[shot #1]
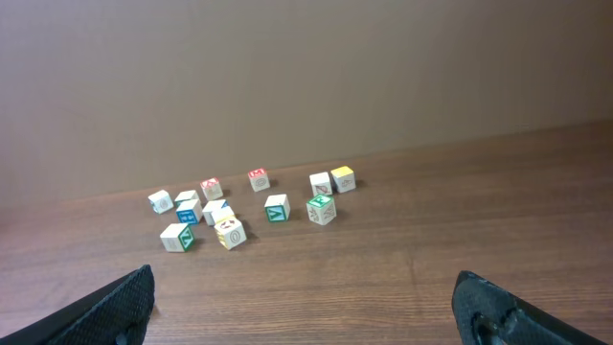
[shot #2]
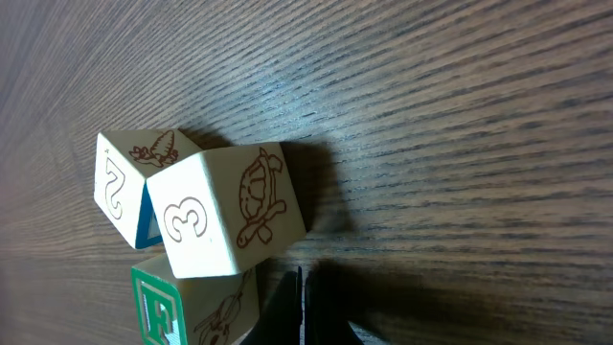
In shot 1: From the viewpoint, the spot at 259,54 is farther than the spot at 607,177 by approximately 15 cm.
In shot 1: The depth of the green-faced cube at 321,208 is 43 cm.
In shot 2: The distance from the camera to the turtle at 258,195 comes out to 8 cm.
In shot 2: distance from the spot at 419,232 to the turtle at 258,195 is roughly 4 cm
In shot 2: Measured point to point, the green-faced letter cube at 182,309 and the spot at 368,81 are 8 cm apart.
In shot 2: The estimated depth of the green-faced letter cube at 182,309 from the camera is 9 cm.
